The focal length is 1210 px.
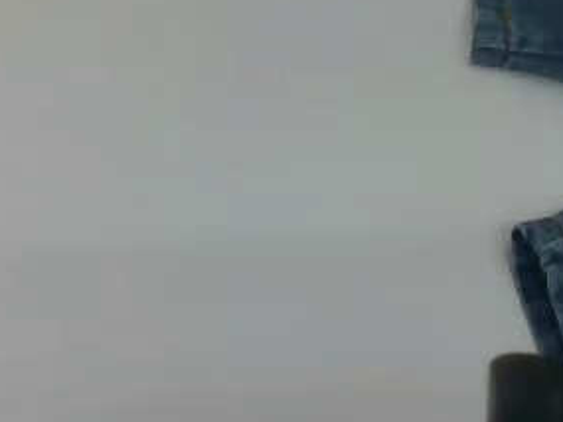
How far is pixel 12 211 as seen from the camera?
51.7 cm

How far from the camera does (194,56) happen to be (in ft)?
1.849

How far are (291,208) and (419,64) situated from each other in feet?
0.329

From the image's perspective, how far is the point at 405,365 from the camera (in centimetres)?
47.1

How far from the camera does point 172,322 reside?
48.5cm

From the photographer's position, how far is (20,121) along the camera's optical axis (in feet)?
1.786

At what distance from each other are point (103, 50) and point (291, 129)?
0.099 meters

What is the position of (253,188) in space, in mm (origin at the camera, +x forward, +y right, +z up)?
(520, -12, 10)

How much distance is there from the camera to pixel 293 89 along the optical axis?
0.550 meters

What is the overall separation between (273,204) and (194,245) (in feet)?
0.125

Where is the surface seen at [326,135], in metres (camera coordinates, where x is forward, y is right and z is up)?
(0.535, 0.020, 0.034)

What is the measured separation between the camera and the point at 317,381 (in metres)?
0.468

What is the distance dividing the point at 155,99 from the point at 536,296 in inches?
7.60

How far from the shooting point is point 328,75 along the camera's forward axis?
0.555m

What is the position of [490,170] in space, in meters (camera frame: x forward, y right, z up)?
(0.522, 0.091, 0.018)

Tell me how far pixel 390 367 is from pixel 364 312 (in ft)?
0.086

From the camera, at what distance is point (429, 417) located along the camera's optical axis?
1.503ft
